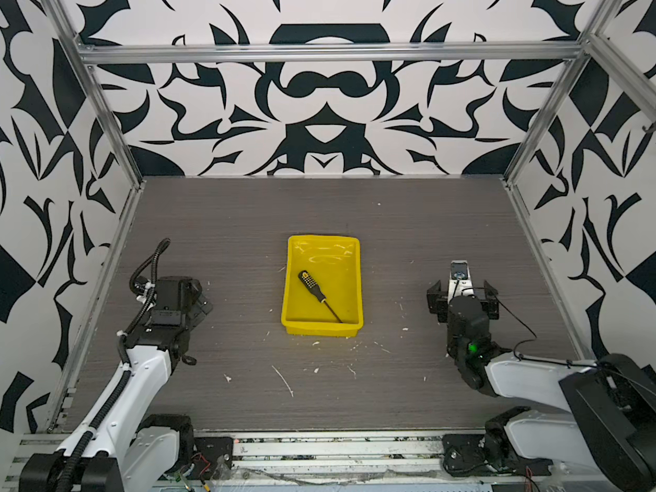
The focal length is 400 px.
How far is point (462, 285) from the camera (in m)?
0.77
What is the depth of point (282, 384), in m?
0.85
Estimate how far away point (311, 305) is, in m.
0.95
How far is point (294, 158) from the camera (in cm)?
123.8
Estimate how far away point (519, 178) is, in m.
1.25
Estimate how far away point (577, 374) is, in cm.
49.2
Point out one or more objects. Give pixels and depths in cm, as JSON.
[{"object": "yellow plastic bin", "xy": [322, 296], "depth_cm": 95.8}]
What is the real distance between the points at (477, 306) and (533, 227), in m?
0.62
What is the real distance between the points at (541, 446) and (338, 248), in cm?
59.6
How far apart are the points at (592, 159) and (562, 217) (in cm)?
15.7
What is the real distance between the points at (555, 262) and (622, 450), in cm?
76.3
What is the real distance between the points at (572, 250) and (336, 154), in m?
0.68
